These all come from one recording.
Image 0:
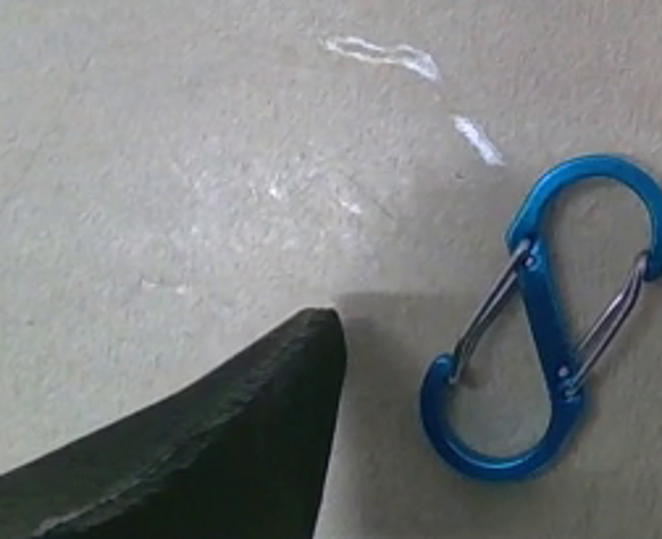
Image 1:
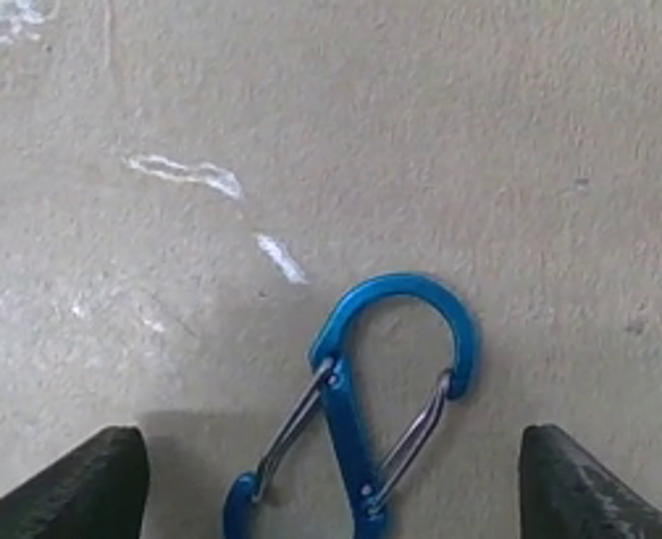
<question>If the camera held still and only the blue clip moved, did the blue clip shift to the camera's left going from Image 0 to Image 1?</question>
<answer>Yes</answer>
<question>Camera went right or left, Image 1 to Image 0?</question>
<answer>Left</answer>
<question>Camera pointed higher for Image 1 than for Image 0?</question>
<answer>Yes</answer>
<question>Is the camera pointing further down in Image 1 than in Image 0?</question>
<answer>No</answer>
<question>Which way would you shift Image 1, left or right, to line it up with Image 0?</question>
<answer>Right</answer>
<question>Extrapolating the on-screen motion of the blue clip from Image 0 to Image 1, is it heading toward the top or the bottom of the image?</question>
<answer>The bottom</answer>
